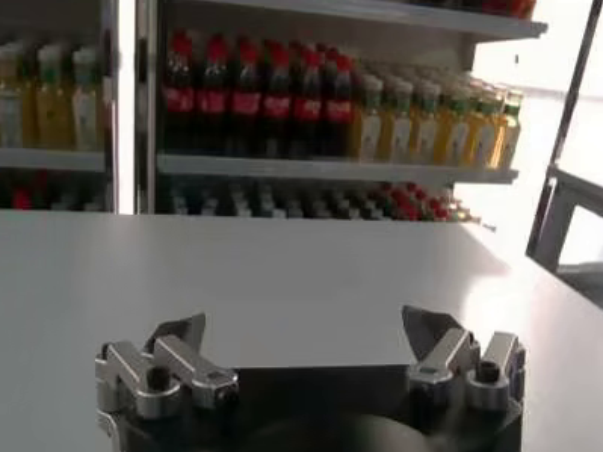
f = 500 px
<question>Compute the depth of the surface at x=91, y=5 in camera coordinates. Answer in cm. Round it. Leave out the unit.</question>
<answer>125</answer>
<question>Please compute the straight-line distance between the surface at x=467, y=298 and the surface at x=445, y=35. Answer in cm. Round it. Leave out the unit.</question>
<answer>120</answer>
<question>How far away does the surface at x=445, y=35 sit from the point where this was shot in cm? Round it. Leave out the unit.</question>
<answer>147</answer>
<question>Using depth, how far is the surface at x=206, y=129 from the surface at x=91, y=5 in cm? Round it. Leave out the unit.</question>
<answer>50</answer>
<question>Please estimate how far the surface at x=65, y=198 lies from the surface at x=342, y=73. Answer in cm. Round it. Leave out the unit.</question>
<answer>71</answer>
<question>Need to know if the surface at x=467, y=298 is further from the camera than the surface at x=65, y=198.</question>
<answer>No</answer>
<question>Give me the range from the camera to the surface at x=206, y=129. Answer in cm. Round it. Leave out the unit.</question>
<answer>109</answer>
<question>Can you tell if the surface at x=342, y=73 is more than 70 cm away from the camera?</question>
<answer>Yes</answer>
